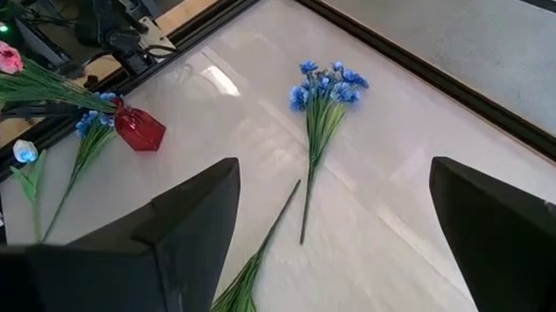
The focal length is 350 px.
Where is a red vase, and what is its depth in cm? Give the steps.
Pixel: (140, 128)
Edge pixels: (116, 112), (159, 145)
Size in the image = √((159 - 116)² + (145 - 112)²) = 54 px
True size ≈ 9.3 cm
Distance from the camera = focal length · true size / size in the image = 350 · 9.3 / 54 = 60.3 cm
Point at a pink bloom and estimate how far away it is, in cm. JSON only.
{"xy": [4, 56], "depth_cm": 40.0}
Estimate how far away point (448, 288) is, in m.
0.41
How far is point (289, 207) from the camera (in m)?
0.52
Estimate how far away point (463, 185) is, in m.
0.09
